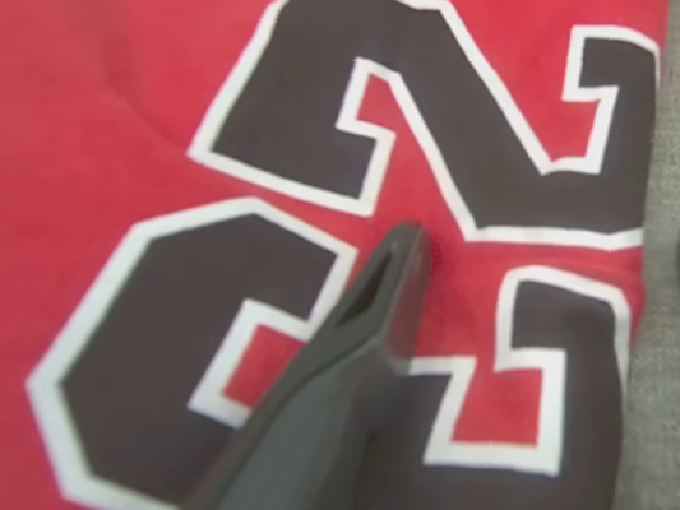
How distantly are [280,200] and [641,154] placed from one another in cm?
5.9

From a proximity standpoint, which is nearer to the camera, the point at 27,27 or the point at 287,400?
the point at 287,400

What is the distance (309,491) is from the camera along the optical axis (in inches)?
2.83

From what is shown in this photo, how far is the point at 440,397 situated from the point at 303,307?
2.5cm

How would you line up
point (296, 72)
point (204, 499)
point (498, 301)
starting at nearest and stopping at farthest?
point (204, 499)
point (498, 301)
point (296, 72)

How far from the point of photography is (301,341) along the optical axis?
0.098 m

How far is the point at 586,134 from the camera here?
98 millimetres

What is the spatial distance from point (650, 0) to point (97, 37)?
0.102 metres

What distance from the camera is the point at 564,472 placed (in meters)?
0.076

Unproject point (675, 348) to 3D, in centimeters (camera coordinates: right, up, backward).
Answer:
(4.9, -1.5, -8.7)

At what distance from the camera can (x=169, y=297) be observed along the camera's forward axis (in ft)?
0.322

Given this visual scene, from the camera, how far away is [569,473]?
0.076 meters

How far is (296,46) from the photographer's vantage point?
0.389 ft

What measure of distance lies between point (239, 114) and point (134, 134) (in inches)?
0.63

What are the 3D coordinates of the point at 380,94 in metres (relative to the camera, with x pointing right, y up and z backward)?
(0.007, 0.029, -0.114)

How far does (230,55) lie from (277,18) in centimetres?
1.1

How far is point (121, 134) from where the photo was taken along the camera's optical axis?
0.114 meters

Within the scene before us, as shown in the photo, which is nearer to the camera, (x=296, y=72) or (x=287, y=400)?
(x=287, y=400)

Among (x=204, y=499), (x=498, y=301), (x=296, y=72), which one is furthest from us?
(x=296, y=72)

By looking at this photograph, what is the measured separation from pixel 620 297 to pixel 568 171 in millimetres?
23

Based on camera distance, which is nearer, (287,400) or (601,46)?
(287,400)

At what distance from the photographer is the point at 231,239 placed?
103mm

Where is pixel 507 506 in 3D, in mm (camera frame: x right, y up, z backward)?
(20, -30, -76)
